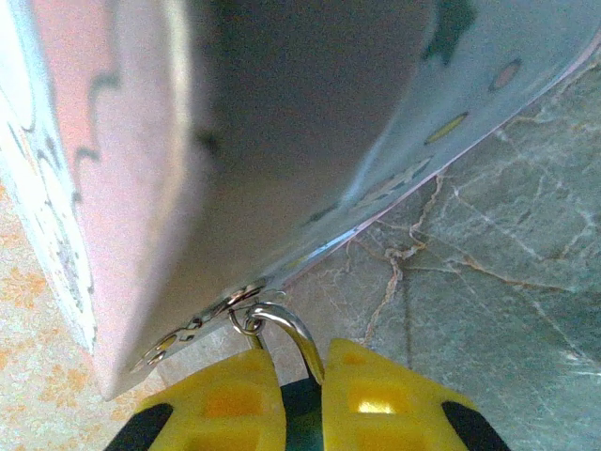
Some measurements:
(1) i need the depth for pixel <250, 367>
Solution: Roughly 7.7cm.
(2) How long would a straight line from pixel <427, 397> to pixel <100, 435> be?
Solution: Roughly 57.9cm.
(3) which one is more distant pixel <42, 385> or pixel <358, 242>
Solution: Pixel <42, 385>.
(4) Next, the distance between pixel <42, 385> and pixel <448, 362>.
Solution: Roughly 56.1cm.
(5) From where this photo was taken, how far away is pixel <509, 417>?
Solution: Roughly 9.6cm.
